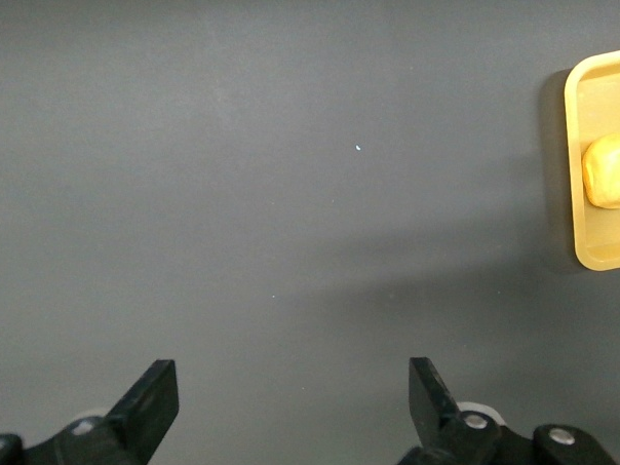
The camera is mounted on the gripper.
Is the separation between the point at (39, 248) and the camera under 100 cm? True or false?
True
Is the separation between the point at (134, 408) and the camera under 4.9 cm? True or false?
False
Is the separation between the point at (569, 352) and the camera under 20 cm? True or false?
False
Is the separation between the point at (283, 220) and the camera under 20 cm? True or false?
False
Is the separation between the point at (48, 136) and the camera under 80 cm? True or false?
True
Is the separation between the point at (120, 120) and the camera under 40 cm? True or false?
False
